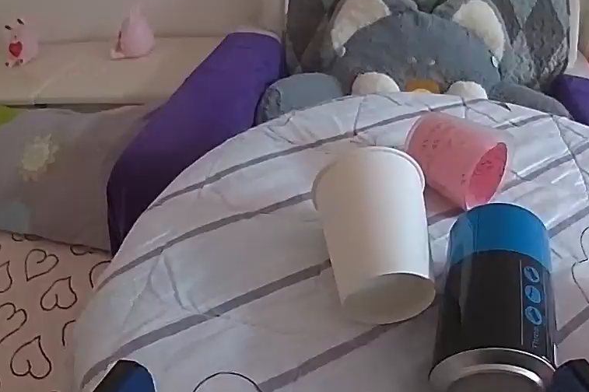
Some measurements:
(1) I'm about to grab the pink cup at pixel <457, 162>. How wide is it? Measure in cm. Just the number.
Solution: 6
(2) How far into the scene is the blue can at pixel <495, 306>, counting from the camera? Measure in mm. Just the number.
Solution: 216
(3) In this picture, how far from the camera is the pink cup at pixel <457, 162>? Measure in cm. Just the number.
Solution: 33
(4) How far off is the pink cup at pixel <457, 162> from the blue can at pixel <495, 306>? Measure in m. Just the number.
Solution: 0.14
